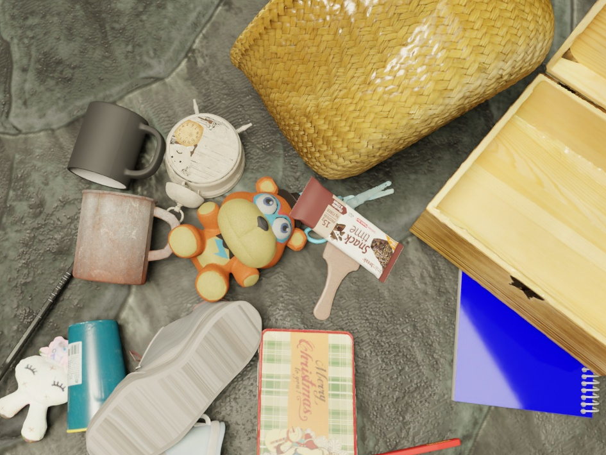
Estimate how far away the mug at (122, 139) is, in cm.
73.0
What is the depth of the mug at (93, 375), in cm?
69.6
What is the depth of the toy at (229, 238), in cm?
70.9
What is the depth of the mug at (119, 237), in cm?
70.8
